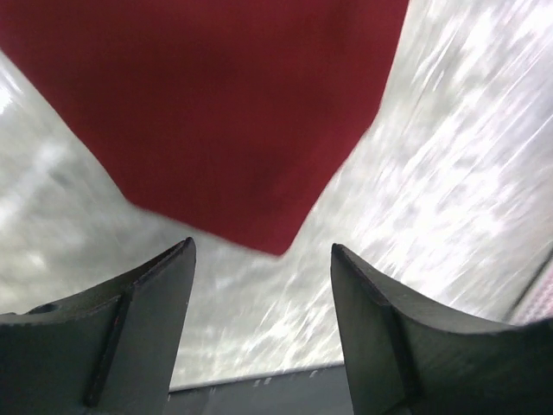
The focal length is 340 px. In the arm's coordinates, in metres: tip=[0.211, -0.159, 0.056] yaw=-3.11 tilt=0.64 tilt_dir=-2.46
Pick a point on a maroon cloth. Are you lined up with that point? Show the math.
Maroon cloth: pixel (221, 110)
Spot straight below the gripper: (224, 208)
Offset right in the image ~ 0.002 m
Offset up in the image ~ 0.053 m
Image right, in the arm's axes = (cos(yaw), sin(yaw)) = (cos(-3.11), sin(-3.11)) = (-1.000, -0.032)
Image up, in the arm's axes = (-sin(yaw), cos(yaw)) = (0.032, -1.000)
Move = offset right * image right + offset up * image up = 0.002 * (-1.000, -0.032) + 0.053 * (0.032, -1.000) = (0.000, -0.053) m
New position = tip + move = (0.211, -0.159) + (0.000, -0.053) = (0.211, -0.212) m
Distance to move = sqrt(0.000**2 + (-0.053)**2) = 0.053 m
Lined up (within 0.02 m)? 0.053 >= 0.02, so no
